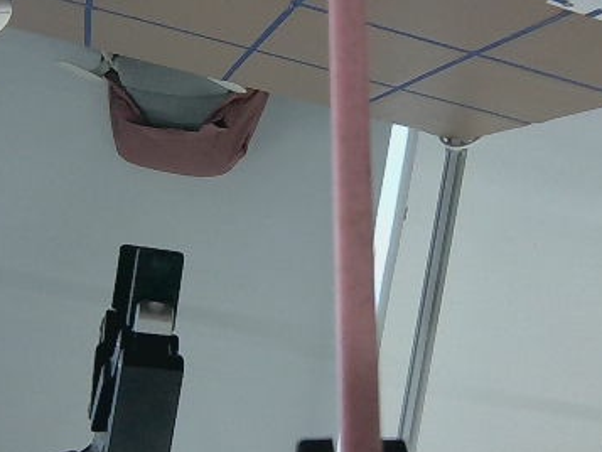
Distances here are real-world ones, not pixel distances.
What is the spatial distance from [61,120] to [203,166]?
0.473 metres

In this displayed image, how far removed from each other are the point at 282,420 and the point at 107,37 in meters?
1.706

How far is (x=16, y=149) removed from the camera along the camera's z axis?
2.450 meters

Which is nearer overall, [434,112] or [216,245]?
[434,112]

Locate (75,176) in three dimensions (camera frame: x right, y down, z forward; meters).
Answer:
(-0.722, -0.159, 2.485)

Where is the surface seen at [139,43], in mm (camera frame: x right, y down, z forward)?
(-254, -287, 1221)

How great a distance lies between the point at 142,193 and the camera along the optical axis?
99.52 inches

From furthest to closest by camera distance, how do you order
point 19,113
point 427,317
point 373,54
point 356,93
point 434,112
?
1. point 19,113
2. point 427,317
3. point 434,112
4. point 373,54
5. point 356,93

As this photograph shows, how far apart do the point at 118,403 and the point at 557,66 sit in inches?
32.07

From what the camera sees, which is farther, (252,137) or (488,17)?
(252,137)

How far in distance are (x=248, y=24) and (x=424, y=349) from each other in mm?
814

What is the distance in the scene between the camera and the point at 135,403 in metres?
0.335

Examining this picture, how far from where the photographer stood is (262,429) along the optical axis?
2602 mm

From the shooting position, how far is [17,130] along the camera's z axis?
8.045 ft

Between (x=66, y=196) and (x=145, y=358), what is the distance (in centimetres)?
225.4

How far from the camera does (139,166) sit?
252.4cm

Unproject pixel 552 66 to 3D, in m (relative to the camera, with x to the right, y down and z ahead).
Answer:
(0.315, -0.200, 0.993)

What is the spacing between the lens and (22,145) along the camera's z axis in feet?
8.050

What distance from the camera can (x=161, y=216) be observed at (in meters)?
2.540

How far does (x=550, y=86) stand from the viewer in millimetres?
1074

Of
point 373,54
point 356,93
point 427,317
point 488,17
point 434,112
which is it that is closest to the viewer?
point 356,93

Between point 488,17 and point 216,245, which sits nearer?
point 488,17

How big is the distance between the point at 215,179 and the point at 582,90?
165.0 cm
